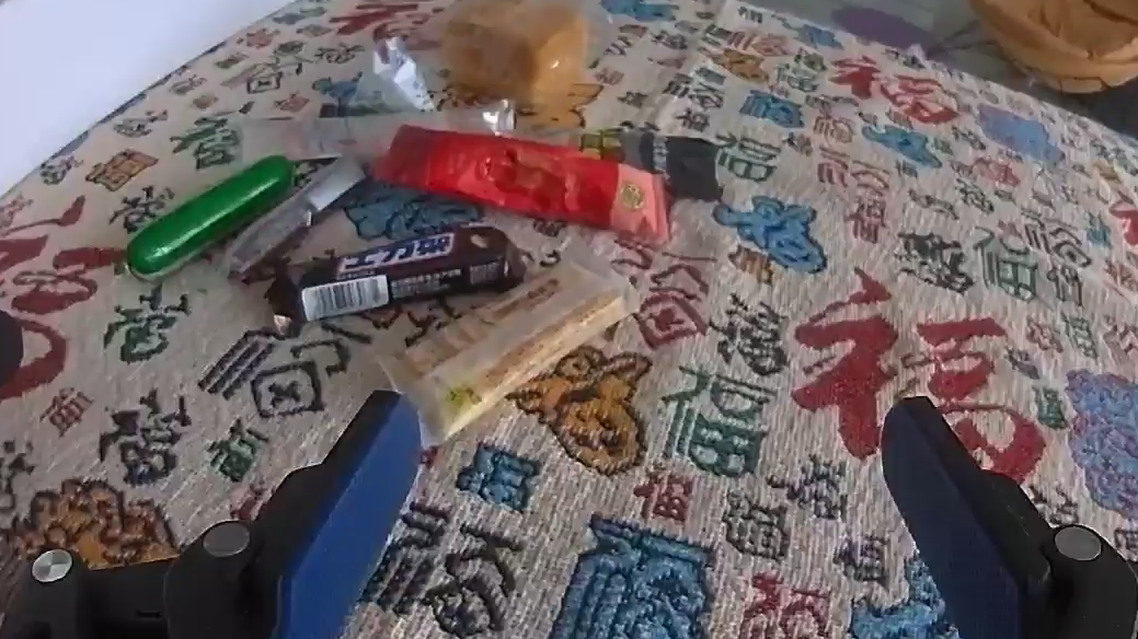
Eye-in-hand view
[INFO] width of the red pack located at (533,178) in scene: 3.3 cm
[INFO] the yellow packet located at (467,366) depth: 21.7 cm
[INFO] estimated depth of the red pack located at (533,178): 30.1 cm
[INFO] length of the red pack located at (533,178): 13.5 cm
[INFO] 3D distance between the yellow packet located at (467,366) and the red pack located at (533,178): 10.8 cm
